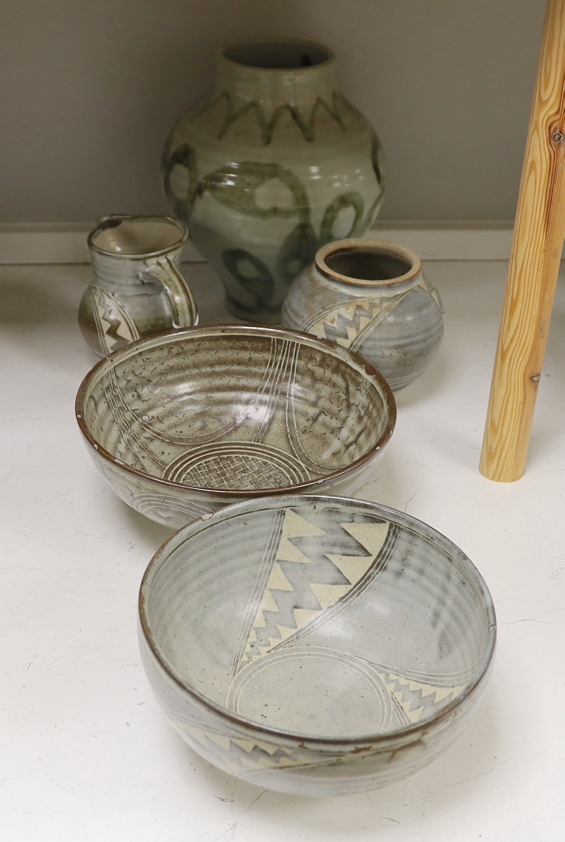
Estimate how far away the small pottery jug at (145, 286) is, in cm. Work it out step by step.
Opposite edges: (107, 216), (107, 354)
Actual span ≈ 18.4 cm
Span in the image = 354 - 216 = 138 px
Focal length ≈ 870 px
Distance = focal length × actual span / span in the image = 870 × 18.4 / 138 = 116.0 cm
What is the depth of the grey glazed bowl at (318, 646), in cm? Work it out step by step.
Opposite edges: (138, 643), (495, 643)
Actual span ≈ 32.8 cm
Span in the image = 495 - 138 = 357 px
Distance = focal length × actual span / span in the image = 870 × 32.8 / 357 = 79.9 cm
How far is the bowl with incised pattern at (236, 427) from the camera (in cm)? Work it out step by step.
Opposite edges: (87, 447), (389, 387)
Actual span ≈ 37.7 cm
Span in the image = √((389 - 87)² + (447 - 387)²) = 308 px
Distance = focal length × actual span / span in the image = 870 × 37.7 / 308 = 106.5 cm
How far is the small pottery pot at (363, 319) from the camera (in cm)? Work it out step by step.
Opposite edges: (302, 270), (437, 349)
Actual span ≈ 20.3 cm
Span in the image = √((437 - 302)² + (349 - 270)²) = 156 px
Distance = focal length × actual span / span in the image = 870 × 20.3 / 156 = 113.2 cm
